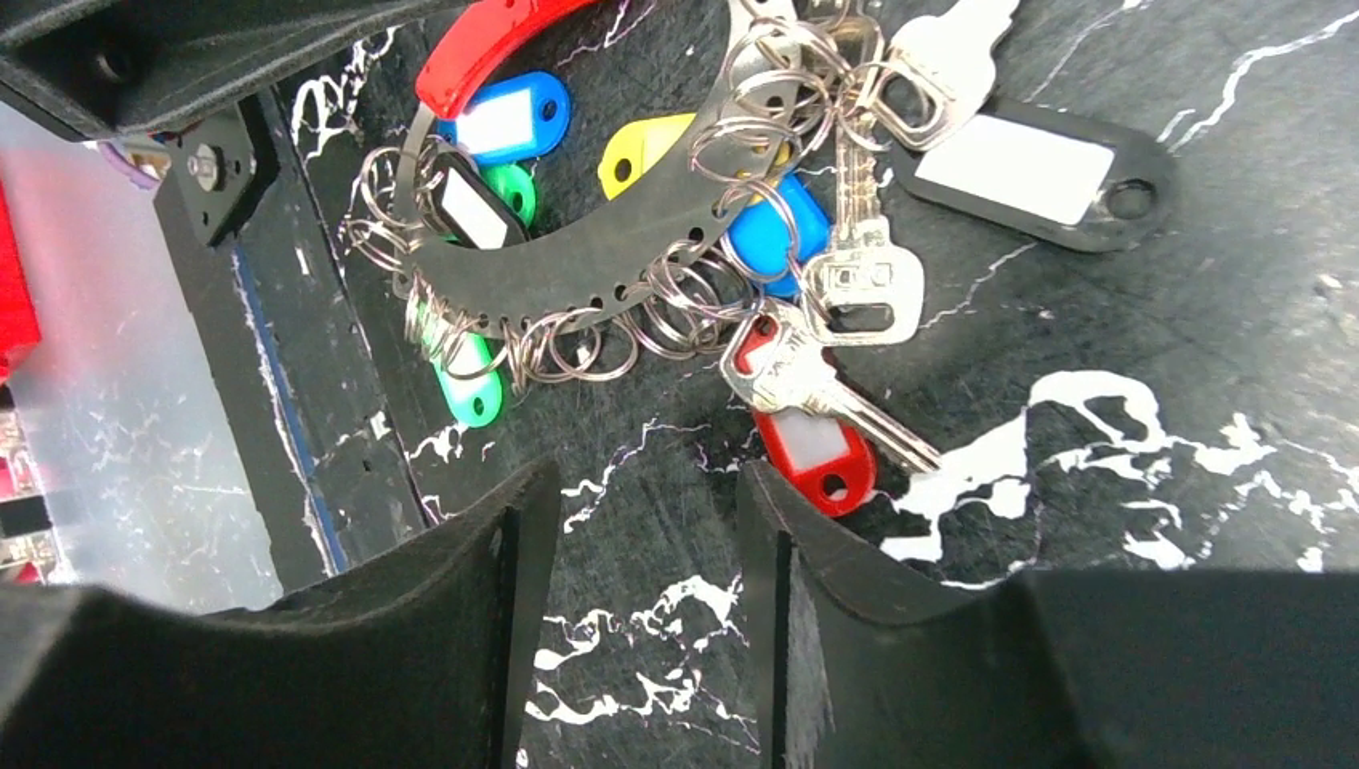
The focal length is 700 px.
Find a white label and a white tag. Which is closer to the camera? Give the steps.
White label: pixel (1002, 161), depth ≈ 12.5 cm
White tag: pixel (468, 209), depth ≈ 19.9 cm
Depths: 12.5 < 19.9
Closer to the camera: white label
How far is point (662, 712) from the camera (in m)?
0.194
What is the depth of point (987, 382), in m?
0.134
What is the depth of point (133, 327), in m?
0.391
